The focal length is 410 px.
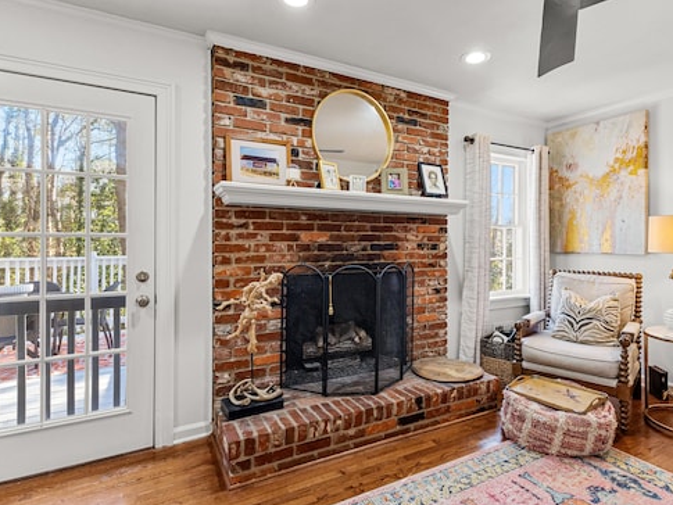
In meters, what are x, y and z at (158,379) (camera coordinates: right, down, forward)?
(-1.04, 0.75, 2.54)

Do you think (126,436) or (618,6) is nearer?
(618,6)

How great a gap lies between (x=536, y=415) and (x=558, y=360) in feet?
2.26

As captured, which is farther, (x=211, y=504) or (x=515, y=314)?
(x=515, y=314)

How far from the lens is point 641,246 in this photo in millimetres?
3241

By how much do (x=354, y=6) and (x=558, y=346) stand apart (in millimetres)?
2585

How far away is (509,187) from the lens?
4.00 metres

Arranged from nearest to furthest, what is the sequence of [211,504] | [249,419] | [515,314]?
[211,504] < [249,419] < [515,314]

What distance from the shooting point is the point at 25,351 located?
90.1 inches

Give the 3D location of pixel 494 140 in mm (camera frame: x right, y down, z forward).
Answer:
(1521, -1069, 3768)

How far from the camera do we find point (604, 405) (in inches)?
88.3

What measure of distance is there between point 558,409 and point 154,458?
231 centimetres

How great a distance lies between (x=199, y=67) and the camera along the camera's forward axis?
8.57ft

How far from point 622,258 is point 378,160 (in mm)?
2381

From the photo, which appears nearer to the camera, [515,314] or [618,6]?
[618,6]

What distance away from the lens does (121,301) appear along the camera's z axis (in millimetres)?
2475

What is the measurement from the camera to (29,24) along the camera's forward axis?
2266 millimetres

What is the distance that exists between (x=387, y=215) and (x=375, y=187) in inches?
9.7

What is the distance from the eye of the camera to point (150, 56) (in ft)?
8.20

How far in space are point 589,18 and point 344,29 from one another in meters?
1.38

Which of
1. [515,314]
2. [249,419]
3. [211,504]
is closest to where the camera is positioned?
[211,504]

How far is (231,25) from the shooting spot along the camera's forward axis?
243 cm

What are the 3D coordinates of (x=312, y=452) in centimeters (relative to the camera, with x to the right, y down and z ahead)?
(-12, 112, 231)
